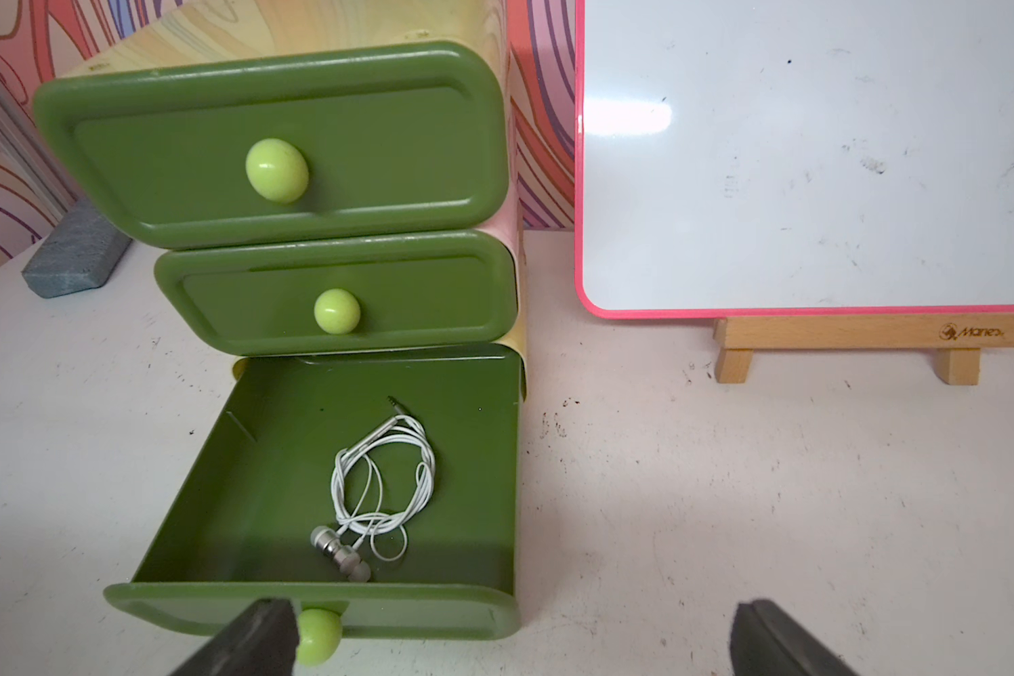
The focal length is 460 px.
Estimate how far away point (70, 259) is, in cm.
49.9
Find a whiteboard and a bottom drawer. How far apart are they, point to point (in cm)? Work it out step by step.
Whiteboard: at (880, 139), depth ≈ 28.3 cm
Bottom drawer: at (209, 488), depth ≈ 28.9 cm
Difference in the image plane ≈ 46.8 cm
Depth difference = 28.9 − 28.3 = 0.6 cm
Total distance = √(difference in the image plane² + depth difference²) = √(46.8² + 0.6²) = 46.8 cm
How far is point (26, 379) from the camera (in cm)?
41.6
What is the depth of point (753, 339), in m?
0.323
